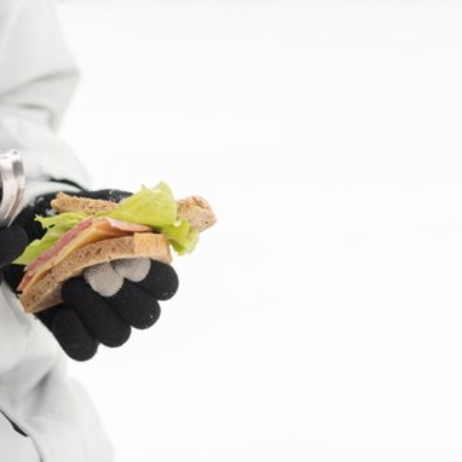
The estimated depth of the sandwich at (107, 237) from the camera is 1116 millimetres.
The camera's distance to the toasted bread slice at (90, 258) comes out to 1115 millimetres.
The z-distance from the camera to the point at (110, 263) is 1143 millimetres.
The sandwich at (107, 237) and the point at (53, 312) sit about 82 millimetres from each other.
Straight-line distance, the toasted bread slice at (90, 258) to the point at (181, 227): 63 millimetres.
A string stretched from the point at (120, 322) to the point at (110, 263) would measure 39 millimetres.
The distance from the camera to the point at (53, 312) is 1170 millimetres.
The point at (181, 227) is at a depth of 1127 millimetres.
